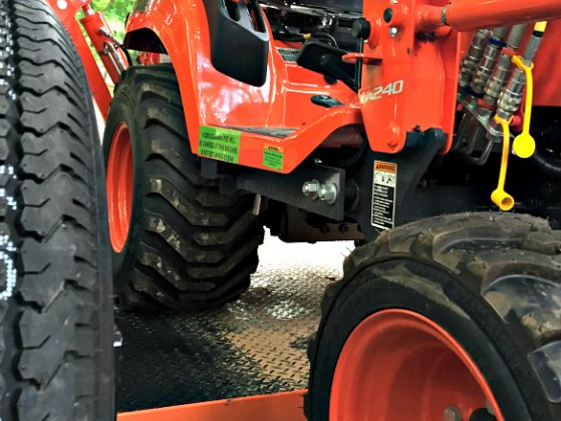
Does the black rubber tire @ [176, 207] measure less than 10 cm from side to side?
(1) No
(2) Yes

(1)

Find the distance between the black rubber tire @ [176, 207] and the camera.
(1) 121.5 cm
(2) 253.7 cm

(2)

